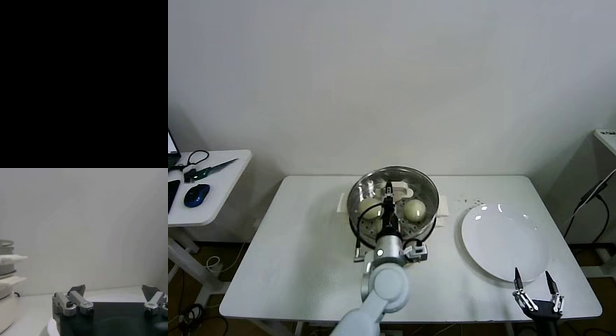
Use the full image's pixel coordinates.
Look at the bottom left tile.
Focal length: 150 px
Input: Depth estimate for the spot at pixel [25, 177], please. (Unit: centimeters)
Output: Around 74.1 centimeters
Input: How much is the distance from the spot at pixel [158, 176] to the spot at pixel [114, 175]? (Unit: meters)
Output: Around 0.232 meters
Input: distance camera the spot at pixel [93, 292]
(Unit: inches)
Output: Around 27.6 inches
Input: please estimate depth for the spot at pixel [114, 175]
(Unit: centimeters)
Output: Around 72.3 centimeters
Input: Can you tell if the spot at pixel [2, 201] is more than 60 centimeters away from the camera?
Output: Yep
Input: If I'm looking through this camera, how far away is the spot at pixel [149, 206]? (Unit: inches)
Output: Around 28.4 inches
